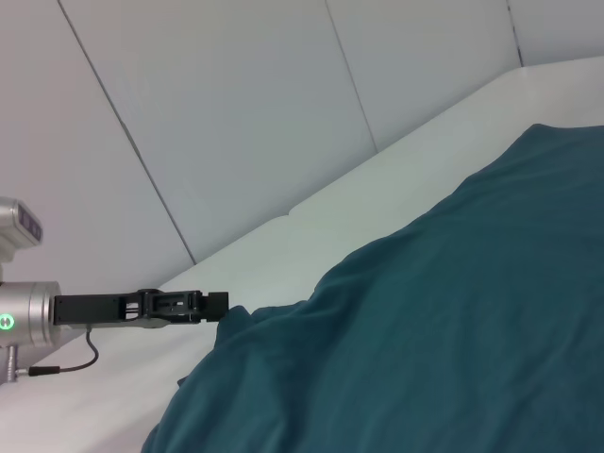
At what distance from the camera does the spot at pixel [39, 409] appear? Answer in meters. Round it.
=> 0.64
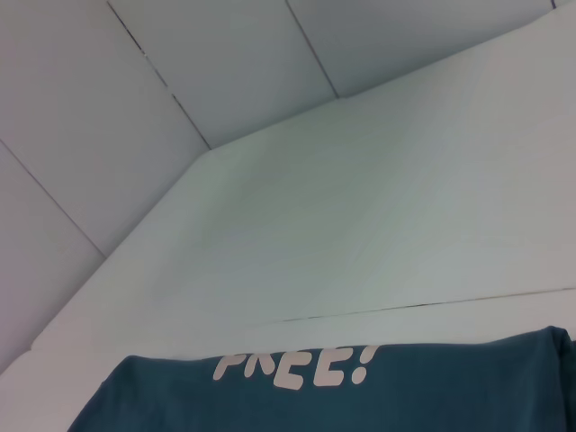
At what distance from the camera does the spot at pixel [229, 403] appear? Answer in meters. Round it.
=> 0.48
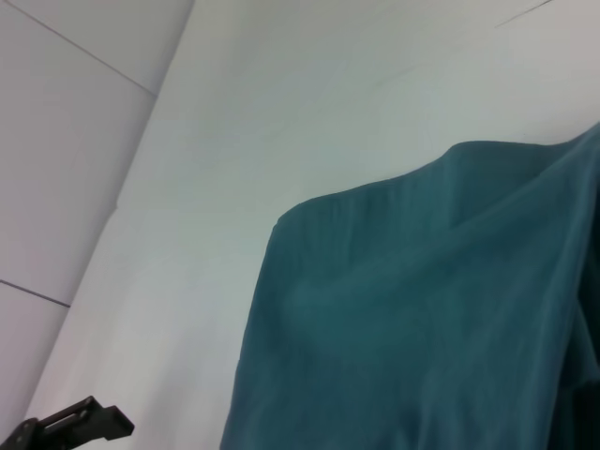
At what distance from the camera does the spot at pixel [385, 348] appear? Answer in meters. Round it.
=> 0.32
